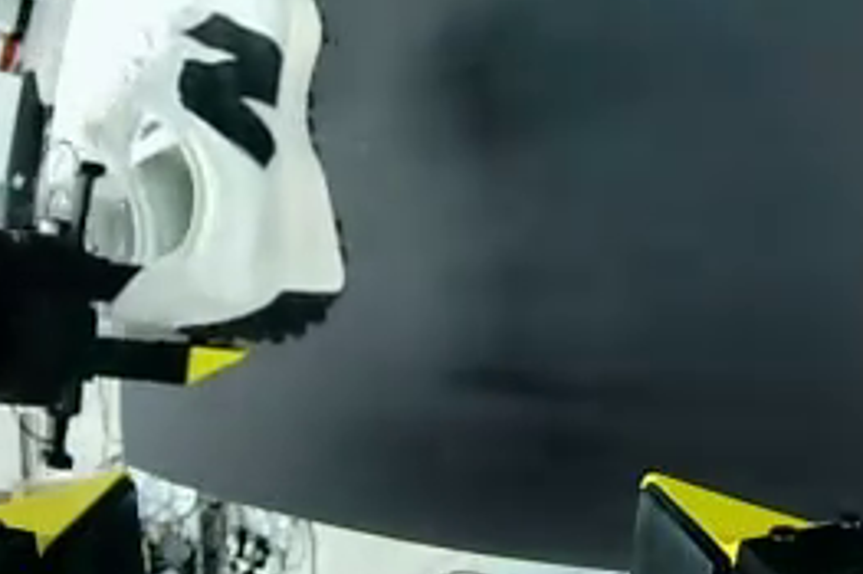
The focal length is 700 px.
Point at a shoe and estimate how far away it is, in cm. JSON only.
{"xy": [214, 205], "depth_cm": 33.7}
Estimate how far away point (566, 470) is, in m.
0.460
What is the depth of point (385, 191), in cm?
62.1
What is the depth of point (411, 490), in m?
0.553
